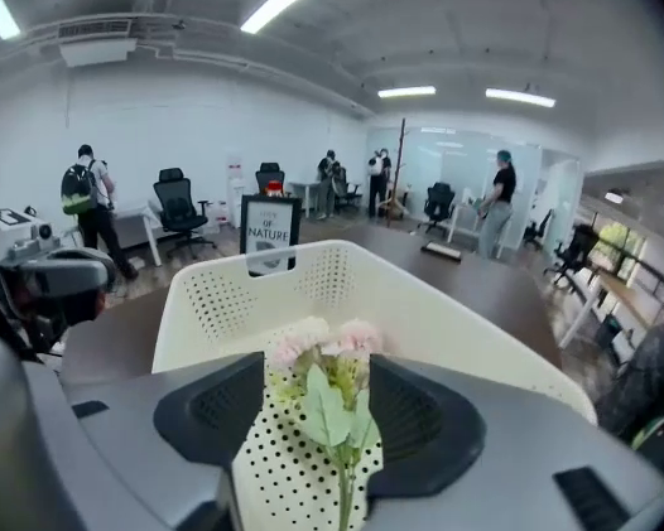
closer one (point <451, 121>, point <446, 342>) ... point <446, 342>
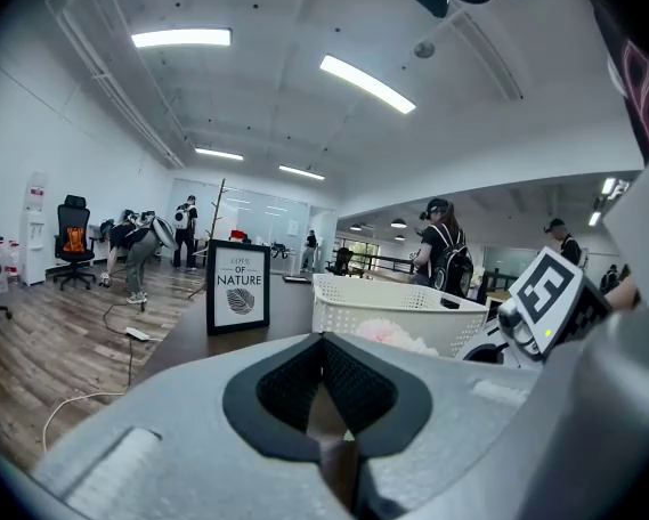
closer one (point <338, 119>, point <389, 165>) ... point <338, 119>
